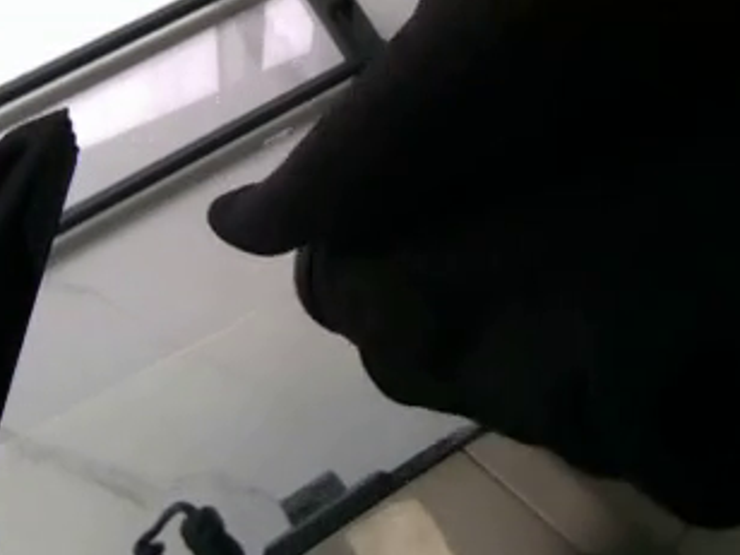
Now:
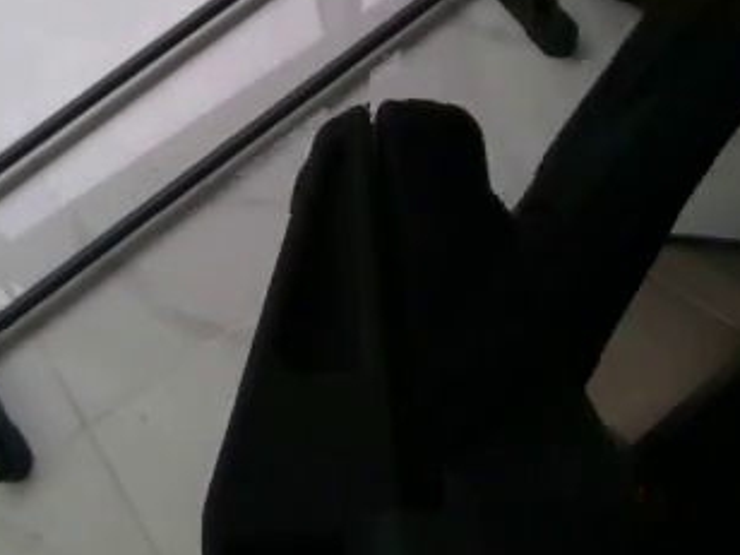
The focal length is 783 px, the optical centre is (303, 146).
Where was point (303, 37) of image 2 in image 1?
[165, 115]
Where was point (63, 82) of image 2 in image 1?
out of view
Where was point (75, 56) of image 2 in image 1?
out of view
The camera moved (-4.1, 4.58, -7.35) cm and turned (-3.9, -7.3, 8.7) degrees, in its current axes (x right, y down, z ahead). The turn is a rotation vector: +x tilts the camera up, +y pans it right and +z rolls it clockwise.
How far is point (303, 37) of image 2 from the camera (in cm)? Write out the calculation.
Same point in image 1: (165, 115)
Lens distortion: small
Without the rotation = (165, 115) rotated by (3.9, 7.3, -8.7) degrees = (258, 76)
Disparity in x = 258 − 303 = -45 px
Pixels from centre = 258 − 303 = -45 px
Depth = (focal length × move right − pixels from centre × move ahead) / disparity = (783 × (-4.1) − (-45) × (-7.35)) / (-45) = (-3210.3 − 330.75) / (-45) = -3541.05 / (-45) = 78.7 cm
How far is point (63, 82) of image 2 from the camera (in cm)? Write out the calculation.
Same point in image 1: out of view, so can't triangulate
Estimated depth ≈ 78.2 cm
